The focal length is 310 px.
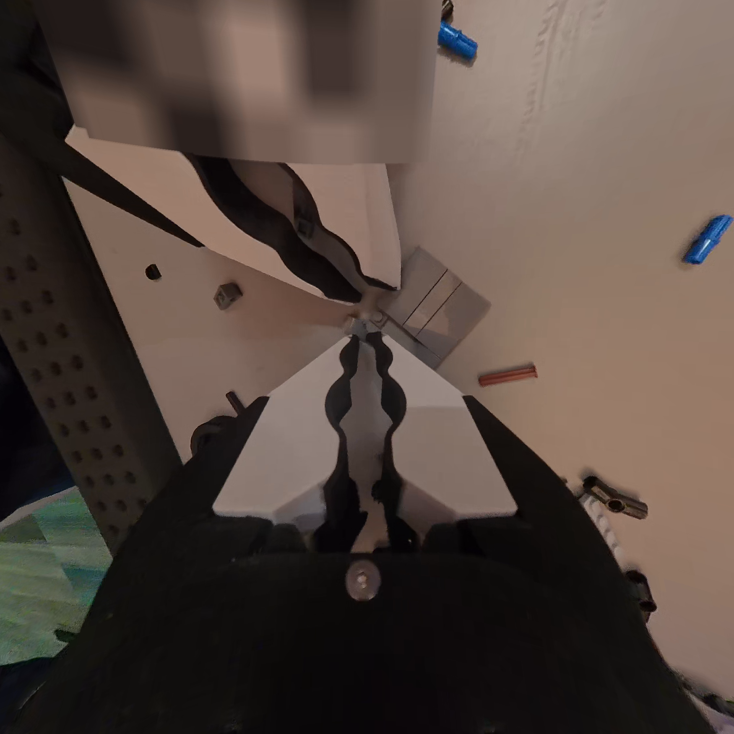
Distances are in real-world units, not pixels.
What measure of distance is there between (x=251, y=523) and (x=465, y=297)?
0.119m

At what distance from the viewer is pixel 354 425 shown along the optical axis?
6.83 inches

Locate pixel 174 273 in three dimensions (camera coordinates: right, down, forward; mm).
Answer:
(-115, -56, 184)

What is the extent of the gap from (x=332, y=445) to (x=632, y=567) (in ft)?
0.553

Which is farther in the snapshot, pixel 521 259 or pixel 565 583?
pixel 521 259

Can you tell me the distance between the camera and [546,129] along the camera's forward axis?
4.49 inches

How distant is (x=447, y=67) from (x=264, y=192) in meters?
0.091

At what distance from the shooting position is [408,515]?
0.073 metres

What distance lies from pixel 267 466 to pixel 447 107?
0.479 ft

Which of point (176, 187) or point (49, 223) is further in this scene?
point (49, 223)

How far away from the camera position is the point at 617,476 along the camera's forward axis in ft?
0.452

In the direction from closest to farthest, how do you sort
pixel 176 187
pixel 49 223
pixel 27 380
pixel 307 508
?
pixel 307 508
pixel 176 187
pixel 49 223
pixel 27 380

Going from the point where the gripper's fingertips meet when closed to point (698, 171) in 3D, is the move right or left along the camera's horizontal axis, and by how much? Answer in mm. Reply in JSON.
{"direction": "right", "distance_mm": 112}

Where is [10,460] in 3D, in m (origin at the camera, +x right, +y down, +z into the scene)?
(-0.295, 0.078, 0.254)

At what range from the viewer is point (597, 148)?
111 mm

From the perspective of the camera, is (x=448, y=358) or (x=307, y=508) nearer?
(x=307, y=508)

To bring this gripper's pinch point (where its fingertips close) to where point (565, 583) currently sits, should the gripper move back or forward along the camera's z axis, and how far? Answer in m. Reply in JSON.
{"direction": "back", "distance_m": 0.100}

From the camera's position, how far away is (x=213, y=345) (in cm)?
19.0

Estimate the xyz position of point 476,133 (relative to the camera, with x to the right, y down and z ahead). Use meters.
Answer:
(0.043, -0.092, 0.121)

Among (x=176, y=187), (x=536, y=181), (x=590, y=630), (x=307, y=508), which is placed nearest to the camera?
(x=590, y=630)

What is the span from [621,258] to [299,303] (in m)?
0.141

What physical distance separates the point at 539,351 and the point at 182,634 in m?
0.143

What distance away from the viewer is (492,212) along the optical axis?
12.6 centimetres

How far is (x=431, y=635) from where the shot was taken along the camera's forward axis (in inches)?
1.72

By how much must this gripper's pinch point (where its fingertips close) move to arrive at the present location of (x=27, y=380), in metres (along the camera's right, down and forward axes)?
(-0.246, 0.025, 0.070)

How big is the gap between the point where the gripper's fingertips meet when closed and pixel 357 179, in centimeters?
7.8

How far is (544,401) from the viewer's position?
139 millimetres
